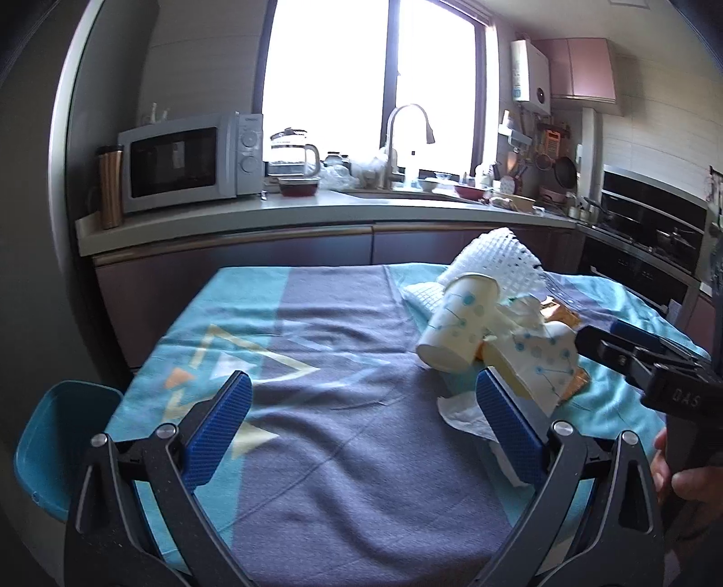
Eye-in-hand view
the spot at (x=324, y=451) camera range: 16.5 centimeters.
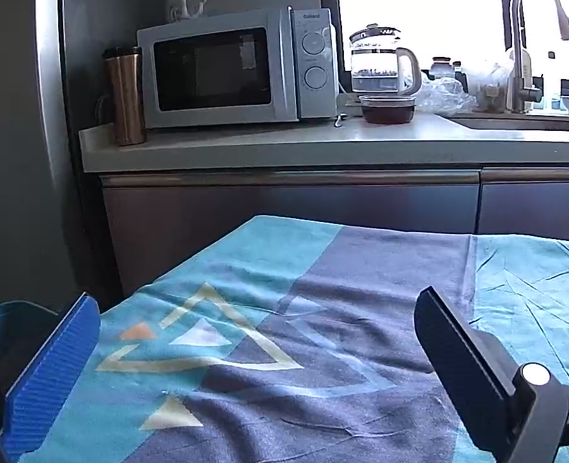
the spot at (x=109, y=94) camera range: 69.7 centimeters.
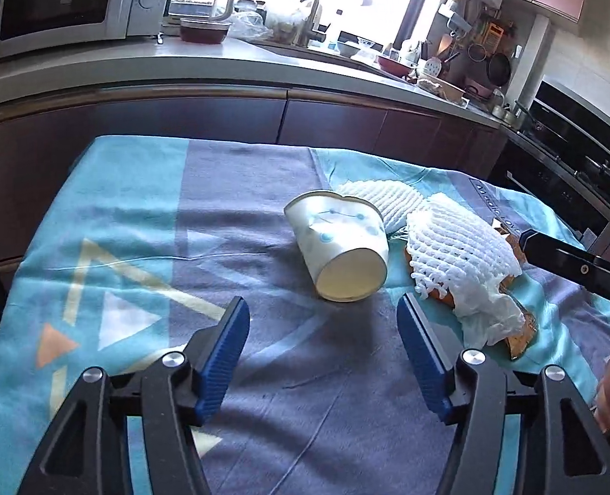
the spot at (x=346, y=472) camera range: 12.6 centimeters.
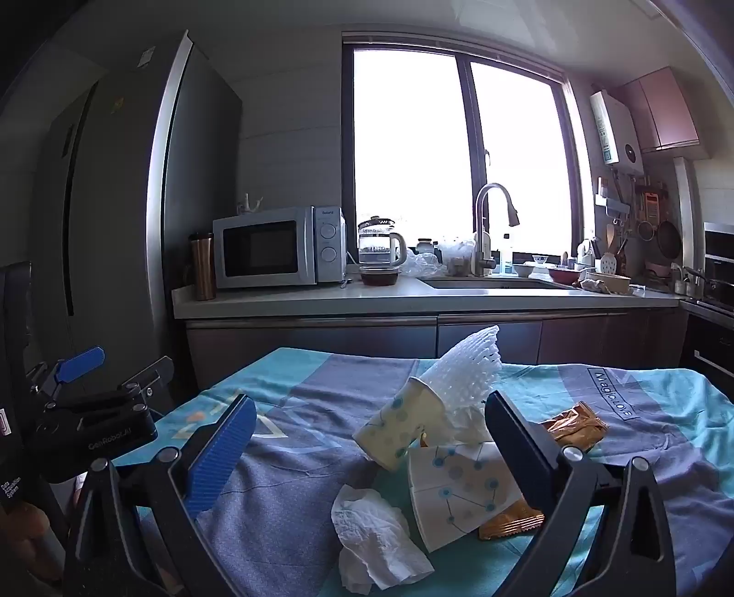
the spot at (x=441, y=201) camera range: 129.3 centimeters.
